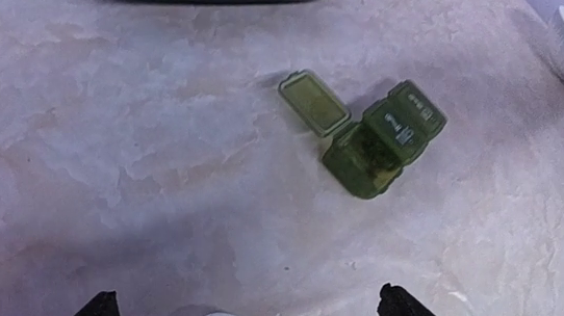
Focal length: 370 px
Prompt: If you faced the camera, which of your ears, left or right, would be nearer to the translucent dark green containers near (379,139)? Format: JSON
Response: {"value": "left"}

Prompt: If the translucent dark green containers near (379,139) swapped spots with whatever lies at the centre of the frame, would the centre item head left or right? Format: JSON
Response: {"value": "right"}

